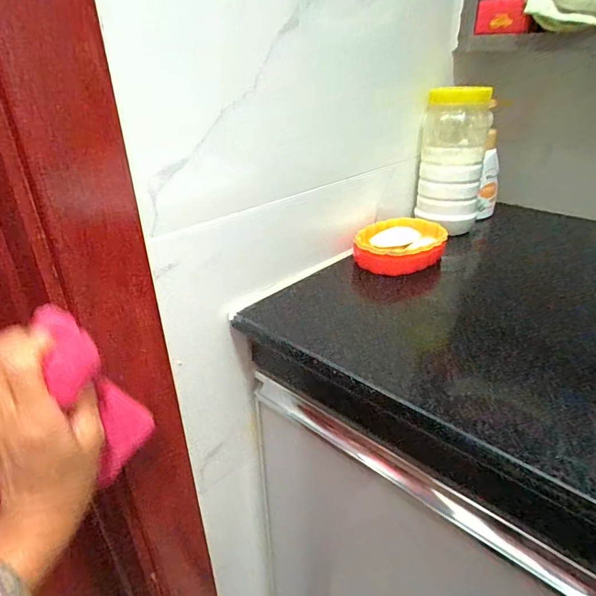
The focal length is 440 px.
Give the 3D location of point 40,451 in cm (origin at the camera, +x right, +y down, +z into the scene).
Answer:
(-15.9, 9.5, 27.0)

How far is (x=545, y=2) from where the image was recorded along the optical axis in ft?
1.531

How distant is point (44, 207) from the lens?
10.63 inches

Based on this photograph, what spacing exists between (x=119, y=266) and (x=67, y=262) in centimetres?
3.4

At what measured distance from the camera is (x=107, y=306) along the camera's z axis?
12.40 inches

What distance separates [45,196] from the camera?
0.268 m

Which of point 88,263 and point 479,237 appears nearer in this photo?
point 88,263

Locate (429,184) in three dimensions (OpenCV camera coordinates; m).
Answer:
(0.172, -0.149, 0.580)

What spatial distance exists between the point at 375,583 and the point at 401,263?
2.180 ft

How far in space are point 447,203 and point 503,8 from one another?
0.225 m

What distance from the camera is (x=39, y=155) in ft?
0.848

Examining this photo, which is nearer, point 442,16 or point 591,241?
point 442,16

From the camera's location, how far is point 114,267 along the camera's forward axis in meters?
0.308

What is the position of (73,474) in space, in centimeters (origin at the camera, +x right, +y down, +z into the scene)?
(-14.7, 11.6, 28.6)

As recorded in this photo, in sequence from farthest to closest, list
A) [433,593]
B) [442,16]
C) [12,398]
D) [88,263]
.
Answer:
1. [433,593]
2. [442,16]
3. [88,263]
4. [12,398]

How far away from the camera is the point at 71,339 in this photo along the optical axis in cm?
29.1

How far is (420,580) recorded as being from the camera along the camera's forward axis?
777 mm

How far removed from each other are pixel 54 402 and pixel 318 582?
778mm

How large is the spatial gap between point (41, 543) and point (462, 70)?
2.502 ft

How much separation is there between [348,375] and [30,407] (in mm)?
213

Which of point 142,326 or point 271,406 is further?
point 271,406

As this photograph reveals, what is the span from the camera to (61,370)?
283mm

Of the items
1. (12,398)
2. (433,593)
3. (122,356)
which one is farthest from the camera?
(433,593)
